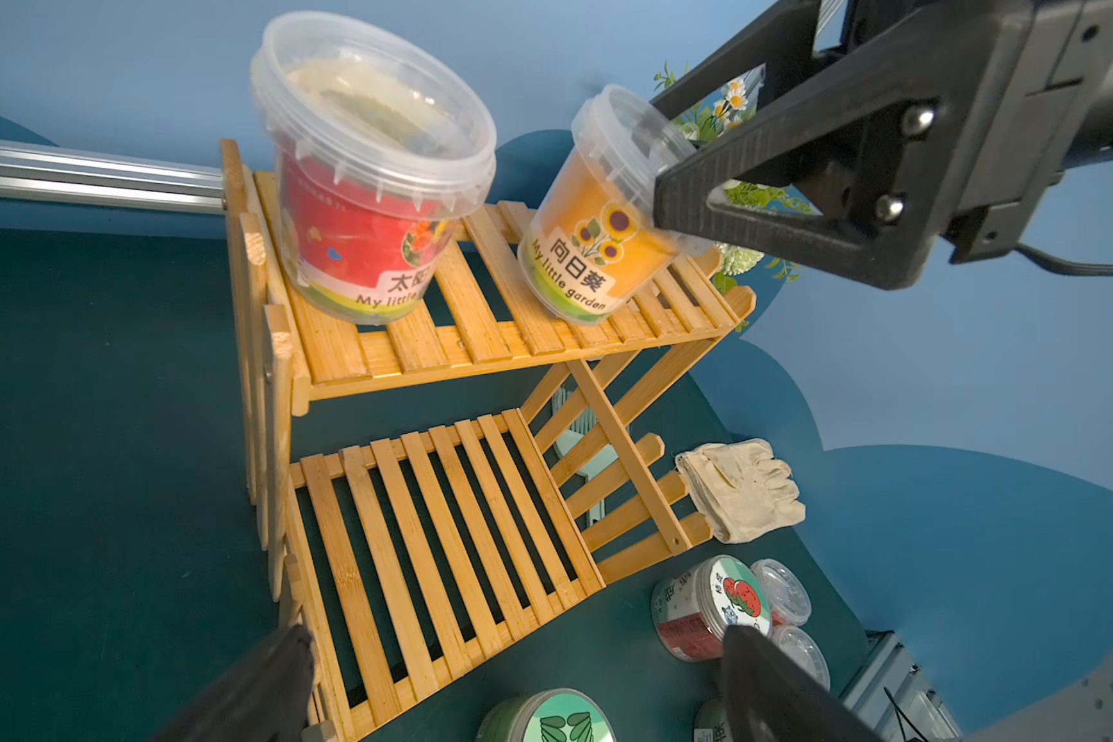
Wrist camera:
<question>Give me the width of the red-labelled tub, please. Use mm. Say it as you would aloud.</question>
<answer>sixty-six millimetres</answer>
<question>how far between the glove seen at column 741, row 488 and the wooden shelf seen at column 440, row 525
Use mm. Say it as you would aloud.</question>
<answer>four hundred sixty-one millimetres</answer>
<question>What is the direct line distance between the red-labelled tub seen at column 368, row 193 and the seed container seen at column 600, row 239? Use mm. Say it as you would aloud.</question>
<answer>eighty-three millimetres</answer>
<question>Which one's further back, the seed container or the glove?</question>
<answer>the glove</answer>
